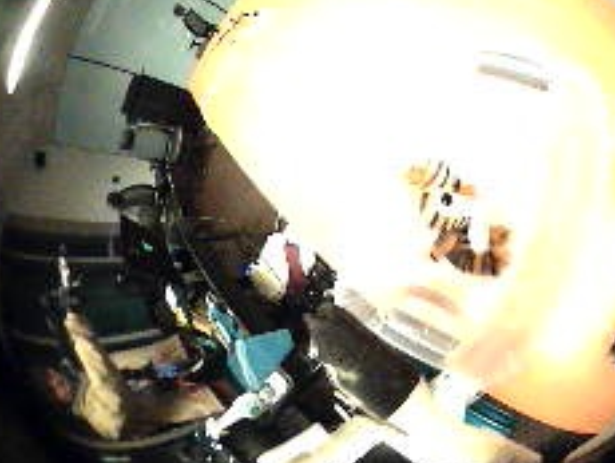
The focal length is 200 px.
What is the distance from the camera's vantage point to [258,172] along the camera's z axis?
701mm

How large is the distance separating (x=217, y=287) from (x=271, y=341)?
298 millimetres

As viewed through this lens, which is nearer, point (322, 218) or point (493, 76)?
point (493, 76)

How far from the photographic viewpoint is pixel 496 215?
0.208m

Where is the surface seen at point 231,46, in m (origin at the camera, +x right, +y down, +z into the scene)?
(-0.579, -1.186, 0.971)

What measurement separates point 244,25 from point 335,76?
112.6 cm

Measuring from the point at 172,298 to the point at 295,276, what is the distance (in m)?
0.674

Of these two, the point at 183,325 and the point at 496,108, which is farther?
the point at 183,325

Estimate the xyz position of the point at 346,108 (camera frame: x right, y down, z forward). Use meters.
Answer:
(0.095, -0.324, 0.461)

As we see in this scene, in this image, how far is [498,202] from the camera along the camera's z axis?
204 mm

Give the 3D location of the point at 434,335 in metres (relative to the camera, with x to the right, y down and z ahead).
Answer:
(0.181, 0.167, 0.253)

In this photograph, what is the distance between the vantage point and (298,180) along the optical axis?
0.578m

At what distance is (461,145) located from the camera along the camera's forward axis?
0.756 feet

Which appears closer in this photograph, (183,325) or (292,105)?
(292,105)

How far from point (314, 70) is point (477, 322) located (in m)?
0.809

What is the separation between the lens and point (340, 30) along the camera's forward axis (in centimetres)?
45.3

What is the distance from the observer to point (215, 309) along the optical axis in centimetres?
64.3

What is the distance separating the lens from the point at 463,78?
19.9 cm

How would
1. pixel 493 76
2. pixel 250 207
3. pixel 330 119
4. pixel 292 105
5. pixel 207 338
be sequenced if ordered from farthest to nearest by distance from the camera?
pixel 250 207, pixel 207 338, pixel 292 105, pixel 330 119, pixel 493 76

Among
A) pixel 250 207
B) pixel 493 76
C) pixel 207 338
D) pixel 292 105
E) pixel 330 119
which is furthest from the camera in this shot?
pixel 250 207

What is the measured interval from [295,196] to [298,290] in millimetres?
797

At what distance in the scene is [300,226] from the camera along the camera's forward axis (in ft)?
1.898

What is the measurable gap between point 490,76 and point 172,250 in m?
1.178
